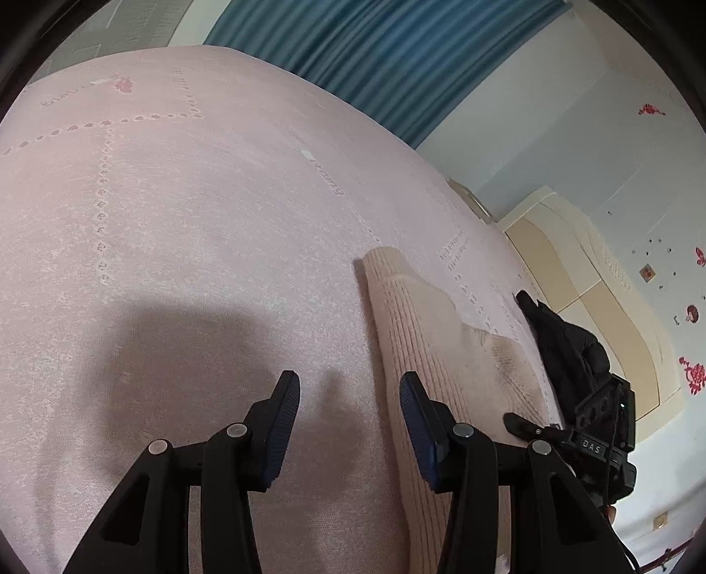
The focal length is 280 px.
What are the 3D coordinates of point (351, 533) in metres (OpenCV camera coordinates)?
(0.000, 0.154, 0.120)

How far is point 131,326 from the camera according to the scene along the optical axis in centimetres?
12.4

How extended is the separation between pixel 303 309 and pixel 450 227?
63.8 cm

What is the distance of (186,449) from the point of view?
0.06m

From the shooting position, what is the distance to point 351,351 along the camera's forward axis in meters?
0.23

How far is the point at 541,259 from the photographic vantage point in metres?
1.46

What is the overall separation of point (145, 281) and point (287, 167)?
27.5cm

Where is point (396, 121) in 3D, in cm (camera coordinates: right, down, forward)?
(34.1, -130.4, 185.7)

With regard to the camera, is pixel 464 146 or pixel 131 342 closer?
pixel 131 342

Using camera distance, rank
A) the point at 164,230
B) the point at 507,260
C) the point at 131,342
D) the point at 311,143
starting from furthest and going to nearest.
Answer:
the point at 507,260, the point at 311,143, the point at 164,230, the point at 131,342

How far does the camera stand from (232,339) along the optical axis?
166mm

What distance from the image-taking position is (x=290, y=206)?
11.96 inches

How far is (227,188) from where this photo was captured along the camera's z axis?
0.26 metres

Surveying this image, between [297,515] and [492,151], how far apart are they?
104.60 inches

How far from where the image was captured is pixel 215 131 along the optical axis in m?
0.31

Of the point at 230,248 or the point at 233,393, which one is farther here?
the point at 230,248

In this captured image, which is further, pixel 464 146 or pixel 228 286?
pixel 464 146

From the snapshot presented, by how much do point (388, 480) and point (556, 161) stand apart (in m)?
2.56

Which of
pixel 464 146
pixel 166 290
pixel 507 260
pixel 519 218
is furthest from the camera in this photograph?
pixel 464 146

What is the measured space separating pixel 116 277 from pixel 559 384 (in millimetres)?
851

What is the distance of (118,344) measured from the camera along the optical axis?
112 millimetres

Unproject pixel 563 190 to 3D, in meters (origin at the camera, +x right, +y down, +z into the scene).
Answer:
(1.621, -0.779, 1.560)

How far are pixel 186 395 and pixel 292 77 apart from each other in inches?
53.74
